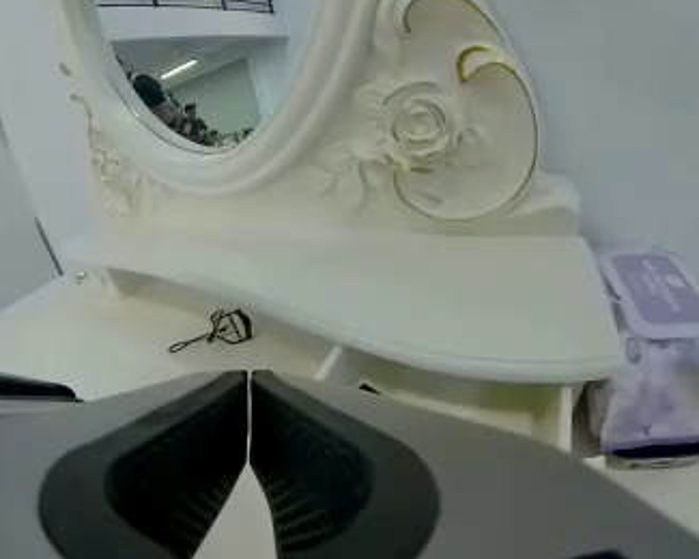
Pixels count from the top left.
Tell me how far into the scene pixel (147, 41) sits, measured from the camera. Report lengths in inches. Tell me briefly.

Seen from the camera, pixel (147, 41) lies at a depth of 116.4 inches.

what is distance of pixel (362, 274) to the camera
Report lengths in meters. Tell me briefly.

Along the camera's viewing axis, pixel (362, 274) is 0.264 meters out.

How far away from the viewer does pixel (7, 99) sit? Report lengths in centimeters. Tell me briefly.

Along the camera's viewing axis, pixel (7, 99) is 55.4 centimeters out.

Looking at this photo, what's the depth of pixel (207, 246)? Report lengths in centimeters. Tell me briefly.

Measured from the camera, pixel (207, 246) is 35.6 centimeters away.

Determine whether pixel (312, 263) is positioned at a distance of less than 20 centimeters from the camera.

nope

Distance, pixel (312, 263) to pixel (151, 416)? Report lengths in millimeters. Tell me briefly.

The vector from pixel (312, 263) to pixel (151, 416) has a length of 224 millimeters.

